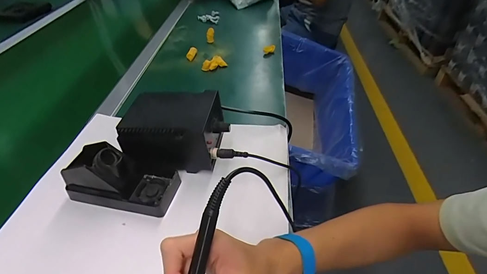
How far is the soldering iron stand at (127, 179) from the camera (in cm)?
42.4
